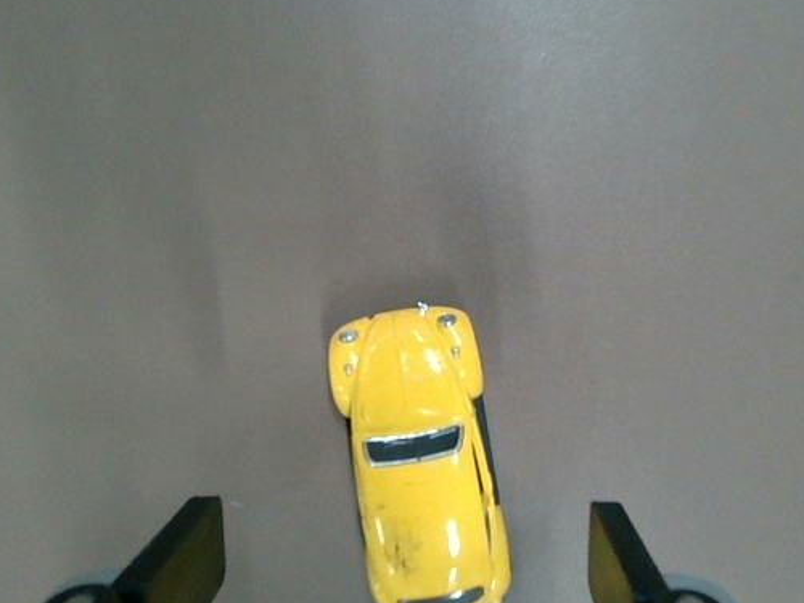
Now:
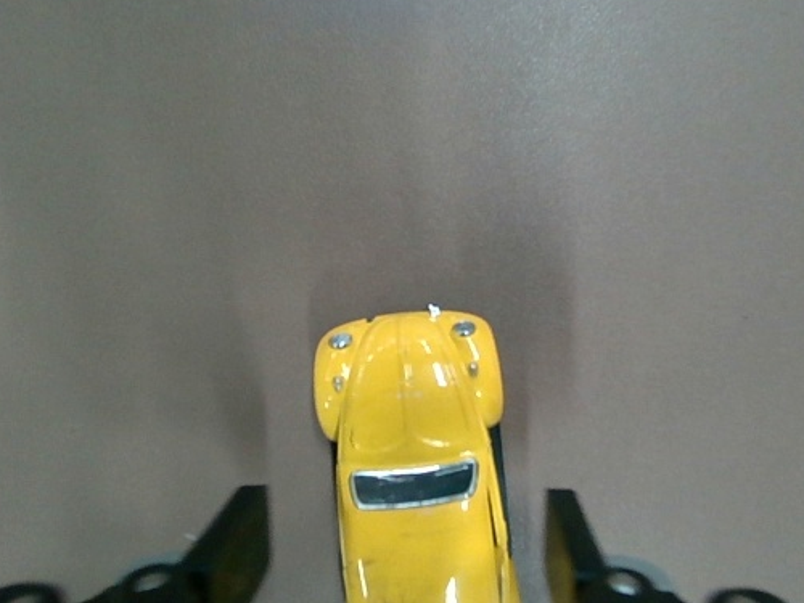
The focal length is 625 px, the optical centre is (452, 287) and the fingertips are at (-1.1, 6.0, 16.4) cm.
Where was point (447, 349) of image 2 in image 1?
[435, 338]
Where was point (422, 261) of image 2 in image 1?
[407, 262]
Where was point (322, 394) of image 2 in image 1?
[336, 380]
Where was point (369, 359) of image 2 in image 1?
[372, 349]
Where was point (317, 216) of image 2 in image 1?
[315, 227]
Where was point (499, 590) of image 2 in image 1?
[487, 527]
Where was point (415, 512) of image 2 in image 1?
[415, 466]
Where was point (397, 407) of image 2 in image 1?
[397, 386]
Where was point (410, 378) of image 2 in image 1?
[406, 363]
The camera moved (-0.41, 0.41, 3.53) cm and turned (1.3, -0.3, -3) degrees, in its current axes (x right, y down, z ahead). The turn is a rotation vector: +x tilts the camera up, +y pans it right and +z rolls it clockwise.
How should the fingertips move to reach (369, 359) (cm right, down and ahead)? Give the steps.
Match in image 1: (372, 349)
Lens distortion: small
With the camera's turn undone = (372, 349) rotated by (-1.3, 0.3, 3) degrees = (372, 359)
Parallax in x = 372 − 369 = 3 px, too small to triangulate
Depth by eye ≈ 14.9 cm
Right of the camera = (x − centre x) × depth ÷ focal length = (369 − 452) × 14.9 ÷ 625 = -2.0 cm
Down from the camera = (y − centre y) × depth ÷ focal length = (359 − 287) × 14.9 ÷ 625 = 1.7 cm
Offset = (right, down, depth) − fingertips = (-2.0, 1.7, 14.9) − (-1.1, 6.0, 16.4) = (-0.9, -4.3, -1.5) cm
Between the fingers? no
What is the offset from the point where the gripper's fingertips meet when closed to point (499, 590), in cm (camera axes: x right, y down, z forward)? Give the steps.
Match in image 1: (487, 527)
Lens distortion: small
With the camera's turn undone = (487, 527) rotated by (-1.3, 0.3, 3) degrees = (478, 545)
Parallax in y = 545 − 590 = -45 px
Pixels from centre = 545 − 287 = 258 px
Depth = (focal length × move down − pixels from centre × move ahead) ÷ parallax = (625 × 0.41 − 258 × 3.53) ÷ (-45) = (256.25 − 910.74) ÷ (-45) = -654.49 ÷ (-45) = 14.5 cm
Right of the camera = (x − centre x) × depth ÷ focal length = (499 − 452) × 14.5 ÷ 625 = 1.1 cm
Down from the camera = (y − centre y) × depth ÷ focal length = (590 − 287) × 14.5 ÷ 625 = 7.0 cm
Offset = (right, down, depth) − fingertips = (1.1, 7.0, 14.5) − (-1.1, 6.0, 16.4) = (2.2, 1.0, -1.9) cm
Between the fingers? maybe
